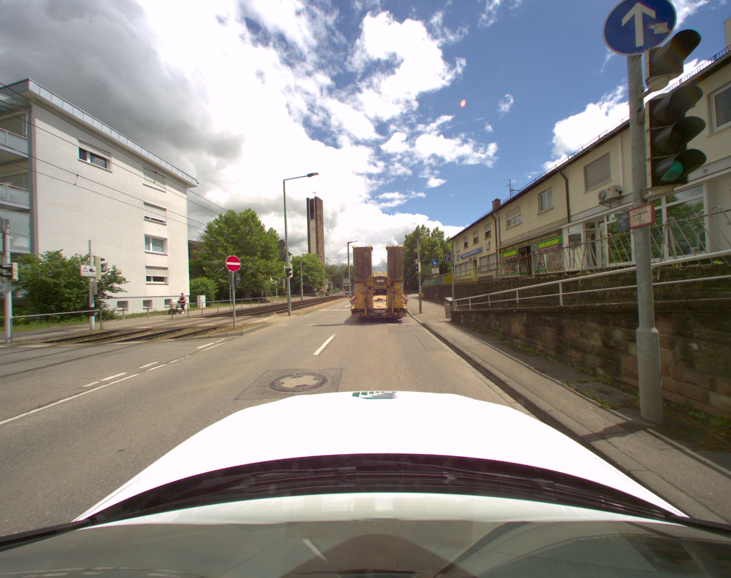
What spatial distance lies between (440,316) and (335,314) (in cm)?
647

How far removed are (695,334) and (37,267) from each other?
23.4 meters

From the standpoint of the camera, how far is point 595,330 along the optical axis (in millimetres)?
4030

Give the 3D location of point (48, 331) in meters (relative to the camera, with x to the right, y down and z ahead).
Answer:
(-14.80, 1.99, 12.56)

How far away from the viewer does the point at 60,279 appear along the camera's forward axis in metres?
14.5

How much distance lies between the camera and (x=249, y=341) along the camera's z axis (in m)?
8.39

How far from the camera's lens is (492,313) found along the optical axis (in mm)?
7460

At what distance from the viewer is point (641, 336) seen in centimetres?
276

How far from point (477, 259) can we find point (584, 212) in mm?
15036

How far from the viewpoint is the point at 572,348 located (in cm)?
450

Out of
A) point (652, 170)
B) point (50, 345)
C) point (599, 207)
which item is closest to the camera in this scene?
point (652, 170)

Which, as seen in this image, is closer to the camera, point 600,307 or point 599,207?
point 600,307

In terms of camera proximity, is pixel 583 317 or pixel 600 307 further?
pixel 583 317

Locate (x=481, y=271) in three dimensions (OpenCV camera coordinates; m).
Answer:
(11.53, -1.65, 28.40)

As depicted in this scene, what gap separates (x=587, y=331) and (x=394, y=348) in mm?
3966

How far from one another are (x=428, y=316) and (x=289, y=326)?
6.87 m

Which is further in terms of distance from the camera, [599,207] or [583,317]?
[599,207]

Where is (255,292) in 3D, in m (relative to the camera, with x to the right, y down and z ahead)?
(-18.64, 0.88, 44.34)

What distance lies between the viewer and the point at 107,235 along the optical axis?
19.9m

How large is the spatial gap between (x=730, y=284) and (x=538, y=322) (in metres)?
2.69

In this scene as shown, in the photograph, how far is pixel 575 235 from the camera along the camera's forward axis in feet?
49.7

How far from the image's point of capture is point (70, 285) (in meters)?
15.6

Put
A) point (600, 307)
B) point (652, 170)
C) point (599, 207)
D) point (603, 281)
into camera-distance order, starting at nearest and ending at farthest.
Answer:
point (652, 170)
point (600, 307)
point (603, 281)
point (599, 207)
